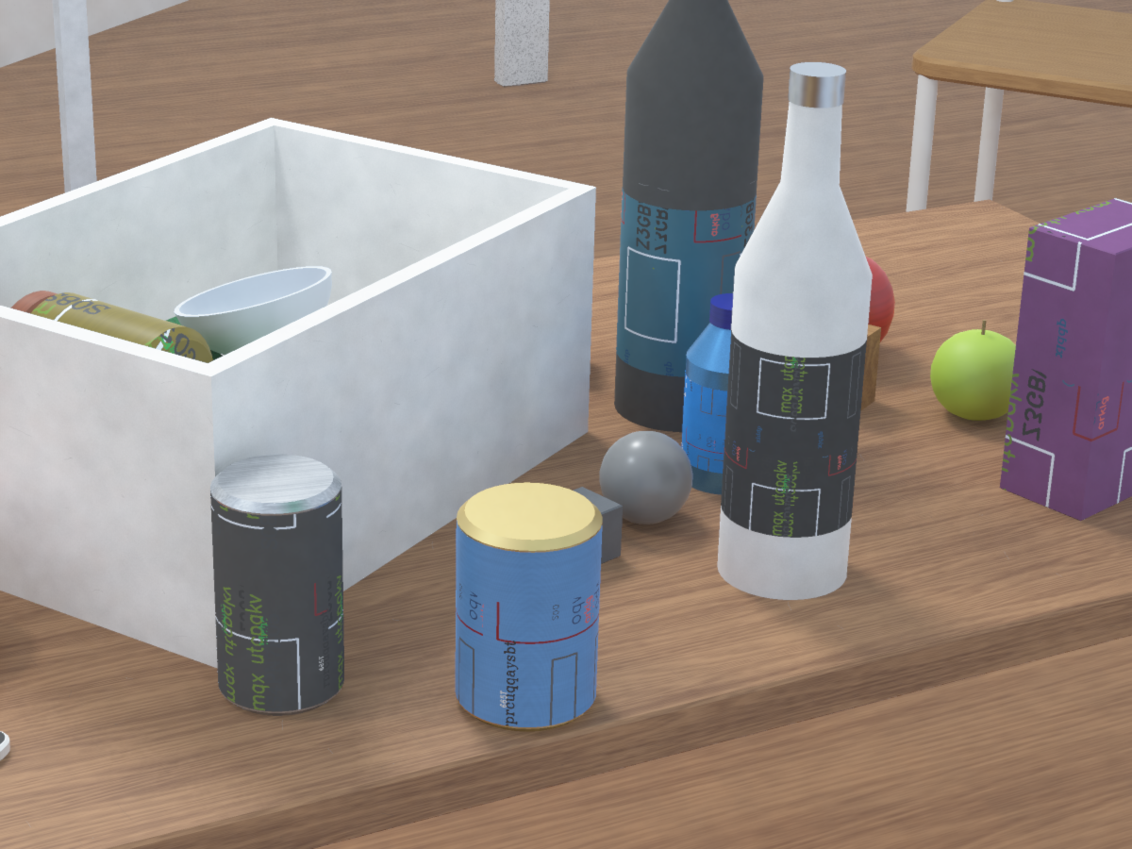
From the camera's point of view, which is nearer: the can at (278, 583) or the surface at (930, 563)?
It's the can at (278, 583).

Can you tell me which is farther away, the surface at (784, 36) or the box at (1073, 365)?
Farther: the surface at (784, 36)

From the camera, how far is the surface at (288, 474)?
I'd say 1.17 metres.

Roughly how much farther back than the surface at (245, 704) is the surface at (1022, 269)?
Around 0.66 metres, I think.

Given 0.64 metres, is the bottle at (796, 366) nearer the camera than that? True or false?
false

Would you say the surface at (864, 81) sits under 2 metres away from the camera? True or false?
false

